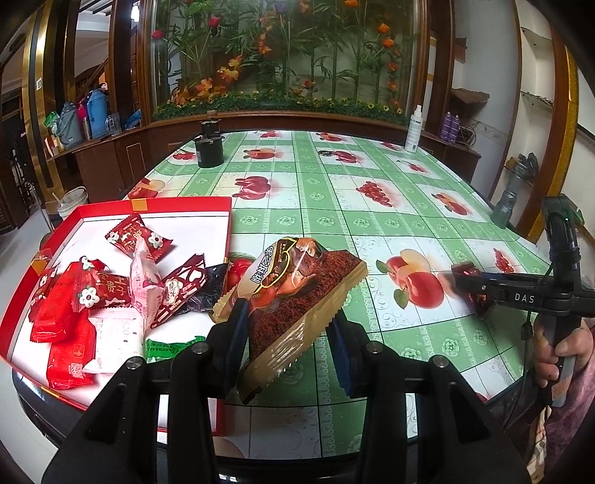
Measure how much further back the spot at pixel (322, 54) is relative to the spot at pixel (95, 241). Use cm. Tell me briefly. My estimate is 81.3 centimetres.
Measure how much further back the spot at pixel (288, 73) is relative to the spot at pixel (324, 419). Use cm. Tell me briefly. My estimate is 99.0 centimetres.
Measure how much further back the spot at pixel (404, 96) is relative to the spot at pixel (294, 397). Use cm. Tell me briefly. My estimate is 105.8 centimetres.
